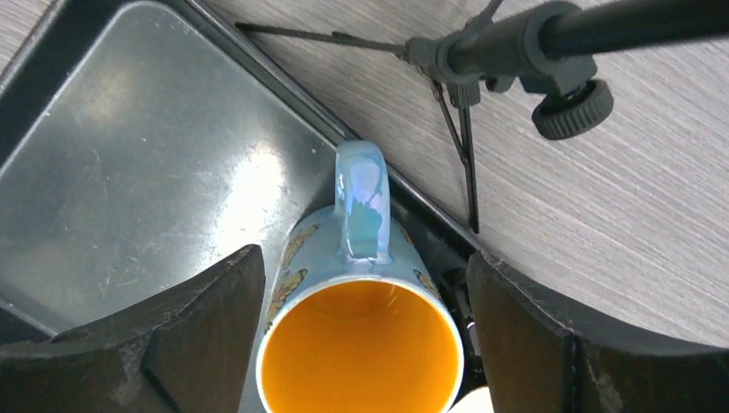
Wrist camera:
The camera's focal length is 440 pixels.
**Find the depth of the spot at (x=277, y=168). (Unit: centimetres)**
It's 26.6 cm away.

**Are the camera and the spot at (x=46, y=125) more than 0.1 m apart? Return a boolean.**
True

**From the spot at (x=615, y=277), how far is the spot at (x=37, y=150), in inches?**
Roughly 15.0 in in a straight line.

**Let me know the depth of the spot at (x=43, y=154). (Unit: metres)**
The camera is 0.253 m from the spot at (x=43, y=154).

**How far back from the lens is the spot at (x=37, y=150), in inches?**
Somewhere near 9.9 in.

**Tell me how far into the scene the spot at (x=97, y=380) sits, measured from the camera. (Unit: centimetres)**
6.1 cm, roughly.

